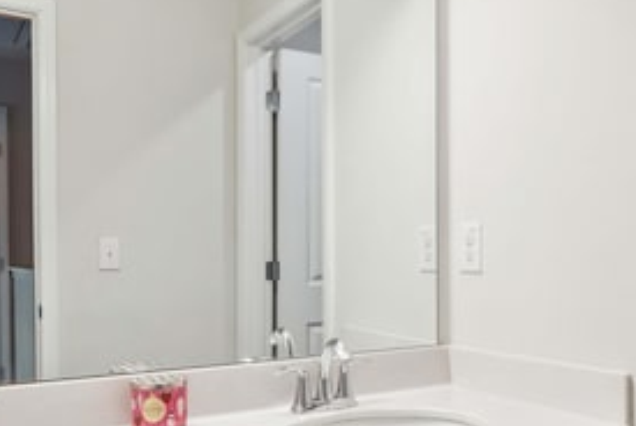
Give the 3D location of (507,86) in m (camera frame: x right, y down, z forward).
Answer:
(0.42, -0.27, 1.59)

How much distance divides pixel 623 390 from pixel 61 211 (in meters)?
1.10

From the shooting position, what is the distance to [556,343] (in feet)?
4.63

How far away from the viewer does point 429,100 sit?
1791 millimetres

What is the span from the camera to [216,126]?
1.60m

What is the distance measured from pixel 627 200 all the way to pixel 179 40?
0.96m

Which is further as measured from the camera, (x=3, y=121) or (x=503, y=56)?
(x=503, y=56)

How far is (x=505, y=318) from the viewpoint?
156cm

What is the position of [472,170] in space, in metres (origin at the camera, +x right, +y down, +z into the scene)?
(0.37, -0.10, 1.69)

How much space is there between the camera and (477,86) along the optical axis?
1.68 metres

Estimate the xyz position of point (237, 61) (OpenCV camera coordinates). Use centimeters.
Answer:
(-17, -32, 163)

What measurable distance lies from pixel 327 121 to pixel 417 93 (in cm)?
24

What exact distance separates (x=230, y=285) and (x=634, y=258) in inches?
32.5

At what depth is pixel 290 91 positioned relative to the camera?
66.8 inches

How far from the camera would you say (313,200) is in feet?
5.57

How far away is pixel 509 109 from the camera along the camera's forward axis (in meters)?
1.58

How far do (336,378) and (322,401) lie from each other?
0.06 metres

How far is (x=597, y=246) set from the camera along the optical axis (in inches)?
52.3

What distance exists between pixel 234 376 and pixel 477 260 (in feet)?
2.02
